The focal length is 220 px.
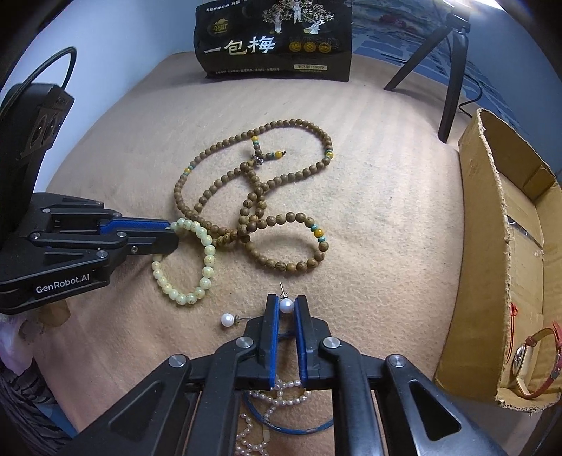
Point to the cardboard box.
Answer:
(492, 245)

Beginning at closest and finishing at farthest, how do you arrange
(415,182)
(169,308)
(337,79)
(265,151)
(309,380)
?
1. (309,380)
2. (169,308)
3. (415,182)
4. (265,151)
5. (337,79)

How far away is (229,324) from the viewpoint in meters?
0.125

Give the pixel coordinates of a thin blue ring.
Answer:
[290, 430]

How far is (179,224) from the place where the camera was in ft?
0.482

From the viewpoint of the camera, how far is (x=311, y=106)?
210 mm

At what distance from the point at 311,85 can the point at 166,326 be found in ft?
1.052

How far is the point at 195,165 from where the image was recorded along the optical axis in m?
0.185

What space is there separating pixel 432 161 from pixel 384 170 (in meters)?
0.067

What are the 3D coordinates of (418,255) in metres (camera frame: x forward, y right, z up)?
(0.132, 0.098, -0.009)

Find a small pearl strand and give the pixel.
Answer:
(281,389)

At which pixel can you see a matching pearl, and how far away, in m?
(227, 319), 0.125 m

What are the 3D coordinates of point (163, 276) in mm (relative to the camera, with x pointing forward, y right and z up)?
(143, -89, -25)

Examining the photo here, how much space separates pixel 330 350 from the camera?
2.95 inches

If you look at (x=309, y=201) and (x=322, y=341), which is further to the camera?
(x=309, y=201)

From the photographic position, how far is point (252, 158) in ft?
0.585

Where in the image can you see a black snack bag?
(274,42)

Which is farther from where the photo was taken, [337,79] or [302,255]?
[337,79]

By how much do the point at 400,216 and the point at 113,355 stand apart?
10.27 inches

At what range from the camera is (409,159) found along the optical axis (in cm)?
16.9

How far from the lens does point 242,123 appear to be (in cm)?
20.5

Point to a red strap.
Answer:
(537, 361)

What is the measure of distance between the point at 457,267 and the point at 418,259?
0.127 feet
